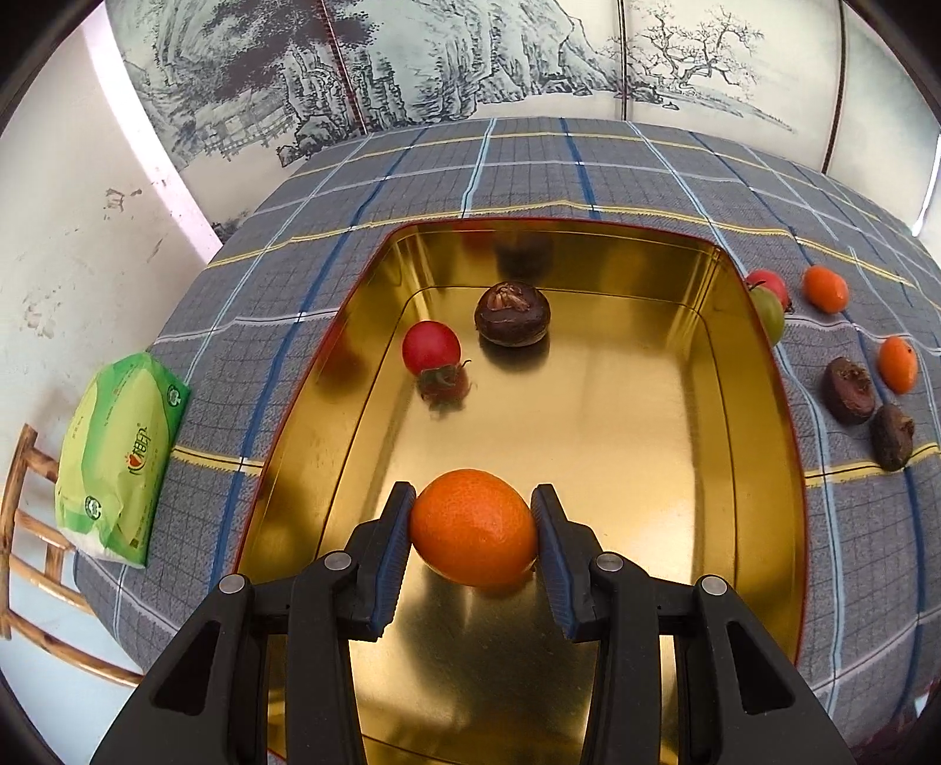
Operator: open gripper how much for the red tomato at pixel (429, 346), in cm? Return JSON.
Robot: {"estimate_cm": 2.6}
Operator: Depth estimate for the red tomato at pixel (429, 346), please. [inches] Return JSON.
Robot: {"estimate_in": 6.2}
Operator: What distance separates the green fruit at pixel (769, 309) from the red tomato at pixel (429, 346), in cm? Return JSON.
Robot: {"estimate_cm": 17.5}
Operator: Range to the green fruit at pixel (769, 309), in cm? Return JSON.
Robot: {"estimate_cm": 13.5}
